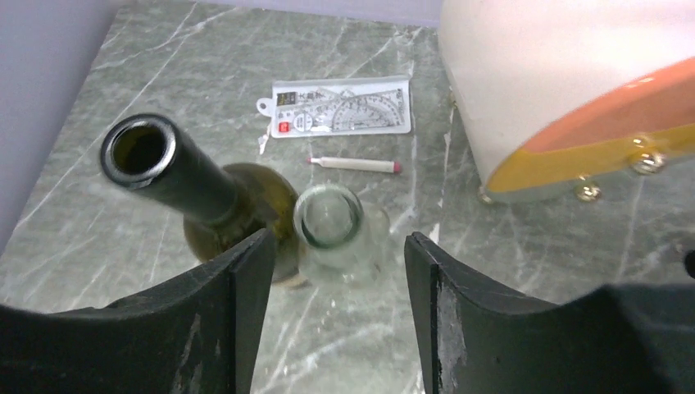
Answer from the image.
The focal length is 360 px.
**Is the claim 'the dark green bottle @ (x=213, y=205) is not on the left side of the photo' correct?**
no

**Which of left or right would make the claim 'the dark green bottle @ (x=213, y=205) isn't on the gripper's ___' a lie, judging by the camera view?**
left

